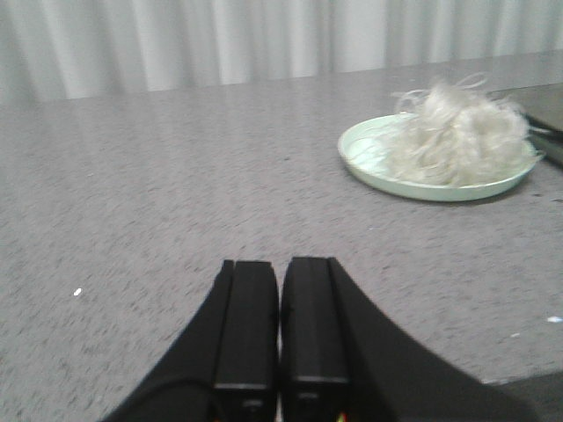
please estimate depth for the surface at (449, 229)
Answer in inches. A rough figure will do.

Somewhere near 14 in.

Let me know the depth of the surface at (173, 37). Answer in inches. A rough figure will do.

It's 29 in away.

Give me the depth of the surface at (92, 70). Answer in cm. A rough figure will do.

74 cm.

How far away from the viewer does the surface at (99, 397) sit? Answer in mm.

Its depth is about 229 mm.

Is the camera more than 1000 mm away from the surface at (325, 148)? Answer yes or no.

no

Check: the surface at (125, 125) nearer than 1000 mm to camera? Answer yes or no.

yes

